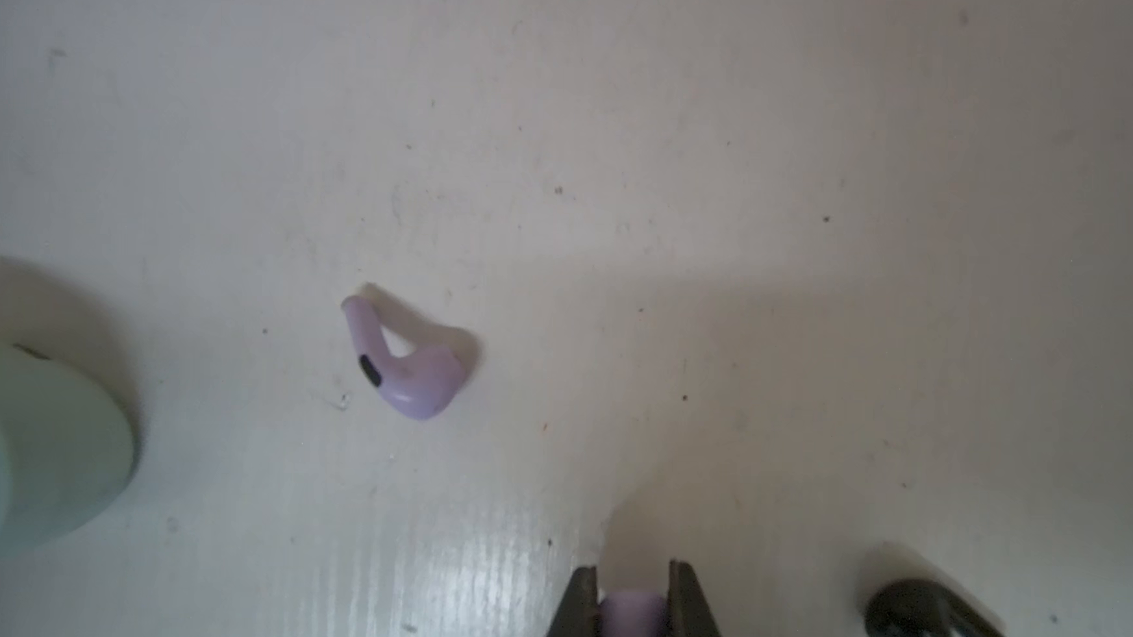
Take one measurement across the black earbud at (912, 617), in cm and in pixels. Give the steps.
Real size ≈ 2.8 cm
Edge pixels: (866, 612), (995, 628)
Size in the image = √((995 - 866)² + (628 - 612)²) = 130 px
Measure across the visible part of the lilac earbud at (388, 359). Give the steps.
Real size ≈ 2.4 cm
Edge pixels: (351, 337), (452, 397)
Size in the image = √((452 - 351)² + (397 - 337)²) = 117 px
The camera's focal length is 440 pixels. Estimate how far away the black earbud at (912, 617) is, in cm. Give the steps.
Depth = focal length · real size / size in the image = 440 · 2.8 / 130 = 9.5 cm
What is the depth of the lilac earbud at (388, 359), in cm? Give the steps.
Depth = focal length · real size / size in the image = 440 · 2.4 / 117 = 9.0 cm
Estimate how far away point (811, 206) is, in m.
0.100
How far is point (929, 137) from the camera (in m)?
0.099
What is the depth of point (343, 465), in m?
0.103
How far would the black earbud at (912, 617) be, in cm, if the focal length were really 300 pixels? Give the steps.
Depth = focal length · real size / size in the image = 300 · 2.8 / 130 = 6.5 cm
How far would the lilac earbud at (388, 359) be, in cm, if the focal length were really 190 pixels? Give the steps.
Depth = focal length · real size / size in the image = 190 · 2.4 / 117 = 3.9 cm
